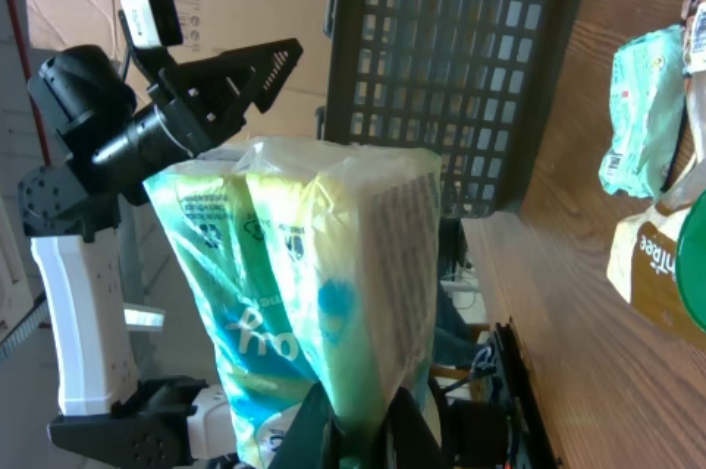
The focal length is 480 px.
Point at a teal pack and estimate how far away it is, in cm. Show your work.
Location: (648, 90)
Endpoints: (634, 195), (655, 30)
Apparent size = √((655 - 634)² + (195 - 30)²) = 166 px
Actual size ≈ 11.7 cm
Depth = focal length × actual size / apparent size = 480 × 11.7 / 166 = 33.8 cm
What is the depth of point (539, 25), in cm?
54.3
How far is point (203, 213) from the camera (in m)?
0.090
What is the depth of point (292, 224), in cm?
7.8
